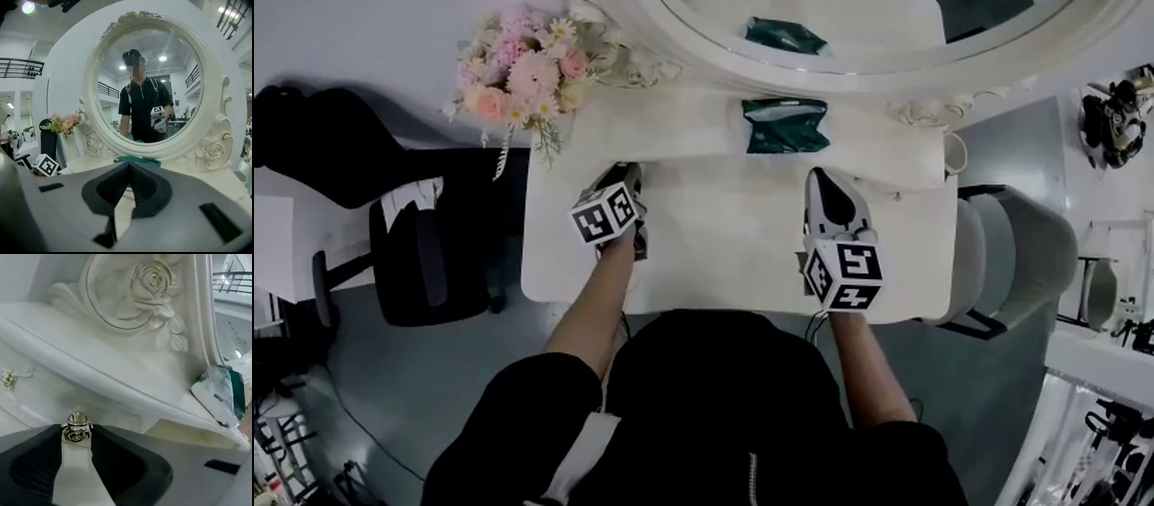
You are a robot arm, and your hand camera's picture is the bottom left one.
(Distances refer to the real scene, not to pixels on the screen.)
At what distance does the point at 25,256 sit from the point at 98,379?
0.135 metres

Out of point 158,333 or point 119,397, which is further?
point 158,333

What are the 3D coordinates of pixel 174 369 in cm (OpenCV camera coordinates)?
(9.6, -1.8, 27.2)

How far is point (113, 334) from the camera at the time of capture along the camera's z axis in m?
0.199

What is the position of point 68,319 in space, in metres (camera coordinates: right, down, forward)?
(-0.070, -0.078, 0.148)

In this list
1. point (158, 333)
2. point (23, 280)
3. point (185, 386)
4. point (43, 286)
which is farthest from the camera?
point (185, 386)

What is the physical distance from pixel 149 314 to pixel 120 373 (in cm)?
13.5

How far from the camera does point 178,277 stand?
17.8cm

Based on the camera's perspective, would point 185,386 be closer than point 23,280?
No

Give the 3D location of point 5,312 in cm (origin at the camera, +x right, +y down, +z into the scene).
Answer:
(-8.2, -4.8, 6.0)

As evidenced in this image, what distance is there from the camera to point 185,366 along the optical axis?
0.274 meters

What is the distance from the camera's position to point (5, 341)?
2.12 inches

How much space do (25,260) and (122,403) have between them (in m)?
0.156

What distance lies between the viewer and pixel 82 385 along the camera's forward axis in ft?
0.254

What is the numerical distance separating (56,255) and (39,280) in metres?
0.048

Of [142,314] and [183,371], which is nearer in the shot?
[142,314]

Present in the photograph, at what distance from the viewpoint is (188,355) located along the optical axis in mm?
263

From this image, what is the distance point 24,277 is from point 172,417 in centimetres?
19.4

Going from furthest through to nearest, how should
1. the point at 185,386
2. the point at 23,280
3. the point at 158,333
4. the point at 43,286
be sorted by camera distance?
1. the point at 185,386
2. the point at 158,333
3. the point at 43,286
4. the point at 23,280

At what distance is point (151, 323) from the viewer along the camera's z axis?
209 mm

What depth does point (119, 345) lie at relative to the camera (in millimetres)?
201

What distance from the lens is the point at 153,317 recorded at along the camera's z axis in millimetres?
205
